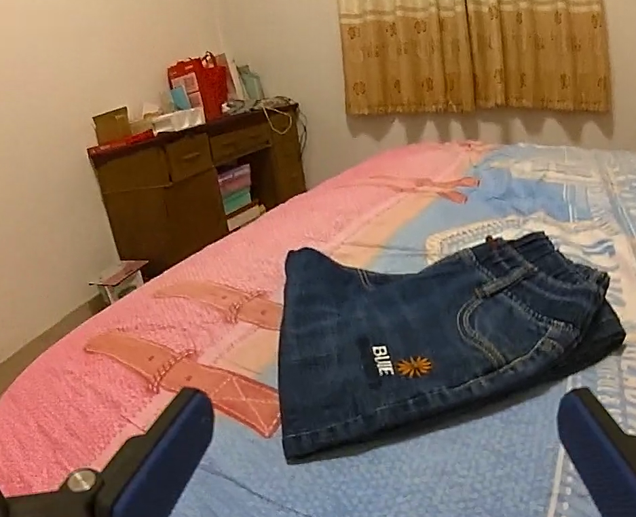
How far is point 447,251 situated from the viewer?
537mm

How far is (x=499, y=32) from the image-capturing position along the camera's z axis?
5.725 feet

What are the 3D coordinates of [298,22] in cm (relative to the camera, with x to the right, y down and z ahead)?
(-16.6, -145.6, 228.0)

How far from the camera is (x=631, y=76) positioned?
5.011 feet

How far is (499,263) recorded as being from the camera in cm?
38.9

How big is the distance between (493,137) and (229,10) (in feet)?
6.377

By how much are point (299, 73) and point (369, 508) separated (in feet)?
8.393

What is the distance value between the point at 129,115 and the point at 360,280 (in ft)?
6.766

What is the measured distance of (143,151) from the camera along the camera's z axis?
66.56 inches

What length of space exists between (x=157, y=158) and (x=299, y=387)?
1612mm

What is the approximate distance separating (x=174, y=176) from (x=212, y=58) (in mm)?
1018

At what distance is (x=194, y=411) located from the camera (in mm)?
99

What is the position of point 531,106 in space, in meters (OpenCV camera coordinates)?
(1.073, -0.804, 1.835)

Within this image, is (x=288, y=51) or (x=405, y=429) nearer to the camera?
(x=405, y=429)

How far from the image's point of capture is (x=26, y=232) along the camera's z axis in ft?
5.244

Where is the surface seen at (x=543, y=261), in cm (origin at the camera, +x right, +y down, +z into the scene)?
(22.4, 0.2, 37.2)

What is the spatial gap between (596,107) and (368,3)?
4.446 feet

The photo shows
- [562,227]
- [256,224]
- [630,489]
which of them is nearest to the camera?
[630,489]

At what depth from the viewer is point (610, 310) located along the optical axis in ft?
0.993

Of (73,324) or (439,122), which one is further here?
(439,122)

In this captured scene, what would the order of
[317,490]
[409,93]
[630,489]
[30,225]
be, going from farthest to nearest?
[409,93] → [30,225] → [317,490] → [630,489]

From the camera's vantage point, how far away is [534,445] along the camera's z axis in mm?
230
